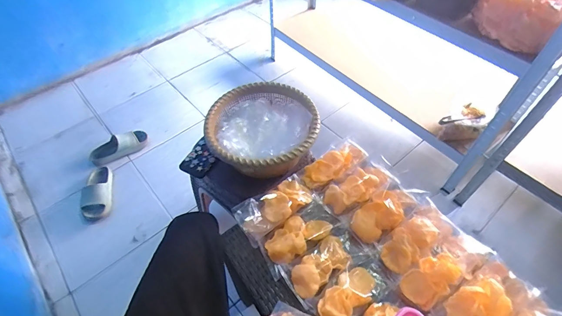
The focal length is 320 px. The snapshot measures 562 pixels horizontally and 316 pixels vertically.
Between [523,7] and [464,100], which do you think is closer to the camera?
[523,7]

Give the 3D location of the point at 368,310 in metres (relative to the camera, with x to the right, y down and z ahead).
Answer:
(0.170, 0.296, 0.611)

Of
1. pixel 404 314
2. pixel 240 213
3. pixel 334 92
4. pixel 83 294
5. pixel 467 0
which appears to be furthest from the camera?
pixel 334 92

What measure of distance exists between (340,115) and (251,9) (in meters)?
1.289

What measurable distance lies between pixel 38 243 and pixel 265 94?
1134 mm

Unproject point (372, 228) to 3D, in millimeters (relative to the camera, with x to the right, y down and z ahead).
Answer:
(202, 156, 698)

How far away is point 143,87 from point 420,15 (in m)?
1.418

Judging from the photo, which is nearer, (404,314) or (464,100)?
(404,314)

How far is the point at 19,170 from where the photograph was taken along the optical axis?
4.759 feet

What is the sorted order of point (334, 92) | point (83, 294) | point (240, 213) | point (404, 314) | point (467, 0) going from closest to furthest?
point (404, 314) → point (240, 213) → point (467, 0) → point (83, 294) → point (334, 92)

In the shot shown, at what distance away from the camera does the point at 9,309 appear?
927 millimetres

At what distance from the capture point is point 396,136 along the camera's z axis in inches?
59.78

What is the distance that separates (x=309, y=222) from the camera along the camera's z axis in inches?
28.01

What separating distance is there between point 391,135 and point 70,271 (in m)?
1.465

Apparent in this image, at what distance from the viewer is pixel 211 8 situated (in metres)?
2.183

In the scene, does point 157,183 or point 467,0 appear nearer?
point 467,0

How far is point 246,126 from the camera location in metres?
0.817

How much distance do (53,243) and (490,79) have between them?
187.8 cm

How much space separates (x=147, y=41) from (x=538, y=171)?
2046mm

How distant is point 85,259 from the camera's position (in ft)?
3.966

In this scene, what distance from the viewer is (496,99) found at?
3.918 ft

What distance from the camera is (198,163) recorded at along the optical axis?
831 millimetres

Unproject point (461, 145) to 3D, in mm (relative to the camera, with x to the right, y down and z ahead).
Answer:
(693, -49, 1209)
